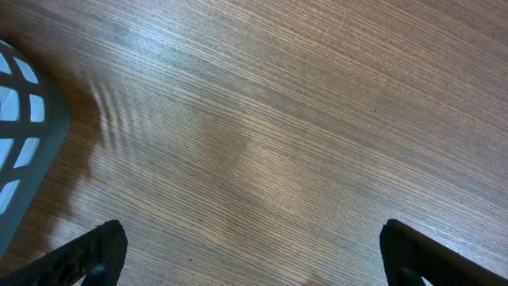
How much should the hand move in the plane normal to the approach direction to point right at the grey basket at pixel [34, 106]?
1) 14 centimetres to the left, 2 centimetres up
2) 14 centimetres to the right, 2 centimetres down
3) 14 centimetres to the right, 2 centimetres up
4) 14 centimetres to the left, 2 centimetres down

1

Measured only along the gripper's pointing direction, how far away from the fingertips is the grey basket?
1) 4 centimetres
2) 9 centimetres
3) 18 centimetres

2

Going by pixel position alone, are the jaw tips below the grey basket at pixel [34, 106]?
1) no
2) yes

2

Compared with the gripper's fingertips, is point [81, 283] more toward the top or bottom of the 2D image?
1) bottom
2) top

1

